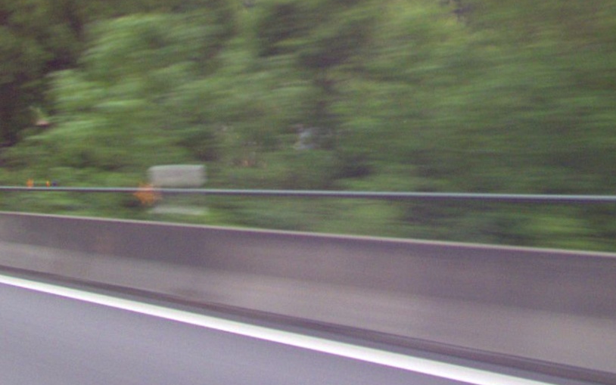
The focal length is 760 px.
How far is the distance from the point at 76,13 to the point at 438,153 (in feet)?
51.1

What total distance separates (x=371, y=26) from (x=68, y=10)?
12.3 meters

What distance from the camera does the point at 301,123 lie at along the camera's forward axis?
2122 centimetres

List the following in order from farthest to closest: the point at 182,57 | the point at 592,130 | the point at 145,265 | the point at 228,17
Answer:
the point at 228,17
the point at 592,130
the point at 182,57
the point at 145,265

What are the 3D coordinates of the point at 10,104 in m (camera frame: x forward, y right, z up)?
(28.11, -10.76, 3.12)

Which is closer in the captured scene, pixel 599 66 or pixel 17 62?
pixel 599 66

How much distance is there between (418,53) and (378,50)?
226 cm

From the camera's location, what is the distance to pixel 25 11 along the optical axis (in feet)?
81.6

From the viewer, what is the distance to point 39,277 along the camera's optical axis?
1067 cm

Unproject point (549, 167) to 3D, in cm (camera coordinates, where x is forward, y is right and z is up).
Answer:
(1627, 531, 54)

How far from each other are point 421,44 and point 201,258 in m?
13.3

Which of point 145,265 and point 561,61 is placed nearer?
point 145,265

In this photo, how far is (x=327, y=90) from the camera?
21.0 metres

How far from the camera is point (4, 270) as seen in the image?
1147 centimetres

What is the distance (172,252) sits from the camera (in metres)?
8.79

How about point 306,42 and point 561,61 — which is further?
point 306,42

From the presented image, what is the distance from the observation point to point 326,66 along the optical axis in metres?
20.7

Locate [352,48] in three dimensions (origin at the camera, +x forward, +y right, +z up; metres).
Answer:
(20.57, 1.25, 3.85)

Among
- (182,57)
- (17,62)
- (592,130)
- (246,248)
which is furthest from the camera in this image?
(17,62)

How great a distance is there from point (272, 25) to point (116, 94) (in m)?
6.36

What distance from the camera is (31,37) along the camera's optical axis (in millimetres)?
25541

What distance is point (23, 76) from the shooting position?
97.1ft

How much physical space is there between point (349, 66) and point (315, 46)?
110cm
